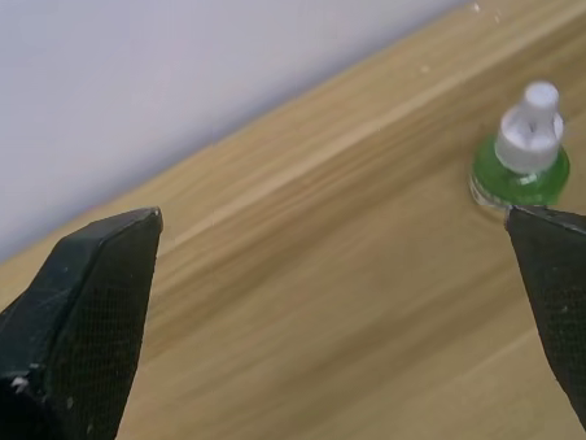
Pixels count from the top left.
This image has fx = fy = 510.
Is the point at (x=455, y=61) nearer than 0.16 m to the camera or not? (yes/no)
no
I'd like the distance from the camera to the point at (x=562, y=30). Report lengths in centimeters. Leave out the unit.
32.8
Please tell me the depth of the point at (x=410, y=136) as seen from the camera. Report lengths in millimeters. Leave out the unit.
321
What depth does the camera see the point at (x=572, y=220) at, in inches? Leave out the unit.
3.3
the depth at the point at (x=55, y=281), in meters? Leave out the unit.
0.070
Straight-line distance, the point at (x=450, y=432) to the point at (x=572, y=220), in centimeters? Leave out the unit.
19.1
